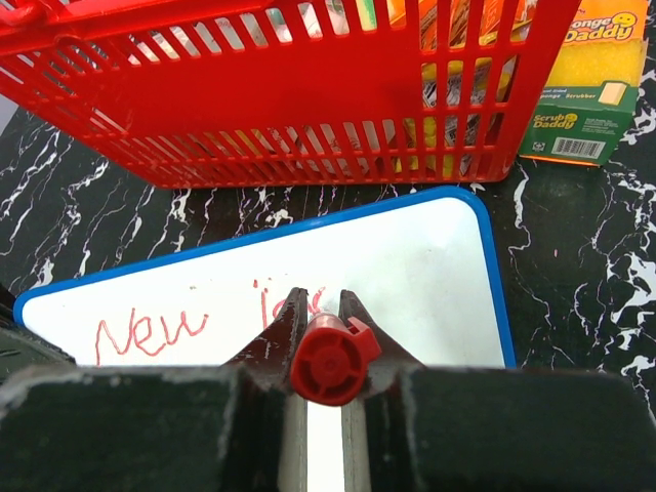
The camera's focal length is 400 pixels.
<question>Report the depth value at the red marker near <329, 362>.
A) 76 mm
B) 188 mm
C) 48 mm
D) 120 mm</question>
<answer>A)</answer>
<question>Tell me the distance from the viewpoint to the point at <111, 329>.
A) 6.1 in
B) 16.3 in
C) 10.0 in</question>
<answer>C)</answer>
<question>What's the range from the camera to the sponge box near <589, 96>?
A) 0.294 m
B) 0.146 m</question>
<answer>A)</answer>
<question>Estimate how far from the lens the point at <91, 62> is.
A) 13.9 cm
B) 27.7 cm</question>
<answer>B)</answer>
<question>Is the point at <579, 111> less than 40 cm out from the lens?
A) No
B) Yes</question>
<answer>B)</answer>
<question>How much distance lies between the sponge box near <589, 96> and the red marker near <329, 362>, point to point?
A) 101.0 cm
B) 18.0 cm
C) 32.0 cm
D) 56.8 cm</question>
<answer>C)</answer>
